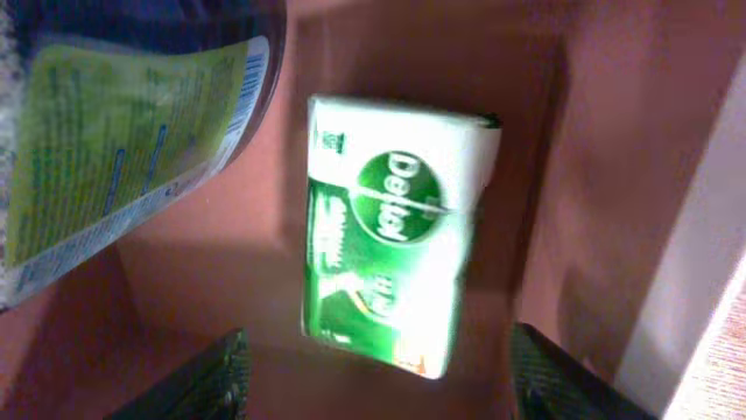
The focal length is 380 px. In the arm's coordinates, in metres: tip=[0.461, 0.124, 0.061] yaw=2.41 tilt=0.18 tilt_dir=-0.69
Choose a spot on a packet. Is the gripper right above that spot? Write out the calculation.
Packet: pixel (391, 235)
Going straight down, the gripper lands at: (388, 269)
Gap right in the picture ≈ 0.000 m
Gap up in the picture ≈ 0.013 m
Picture right, in the arm's axes = (cos(yaw), sin(yaw)) = (cos(2.41), sin(2.41)) = (-0.744, 0.668)
Picture up, in the arm's axes = (-sin(yaw), cos(yaw)) = (-0.668, -0.744)
Move = gap right × picture right + gap up × picture up = 0.000 × (-0.744, 0.668) + 0.013 × (-0.668, -0.744) = (-0.009, -0.010) m
New position = tip + move = (0.461, 0.124) + (-0.009, -0.010) = (0.452, 0.114) m
Length of the move = √((-0.009)² + (-0.010)²) = 0.013 m
Lined up (within 0.02 m)? 0.013 < 0.02, so yes
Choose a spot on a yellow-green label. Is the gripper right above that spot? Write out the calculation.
Yellow-green label: pixel (118, 130)
Going straight down, the gripper lands at: (388, 269)
Gap right in the picture ≈ -0.049 m
Gap up in the picture ≈ 0.055 m
Picture right, in the arm's axes = (cos(yaw), sin(yaw)) = (cos(2.41), sin(2.41)) = (-0.744, 0.668)
Picture up, in the arm's axes = (-sin(yaw), cos(yaw)) = (-0.668, -0.744)
Move = gap right × picture right + gap up × picture up = -0.049 × (-0.744, 0.668) + 0.055 × (-0.668, -0.744) = (0.000, -0.074) m
New position = tip + move = (0.461, 0.124) + (0.000, -0.074) = (0.461, 0.050) m
Length of the move = √(0.000² + (-0.074)²) = 0.074 m
Lined up (within 0.02 m)? 0.074 ≥ 0.02, so no
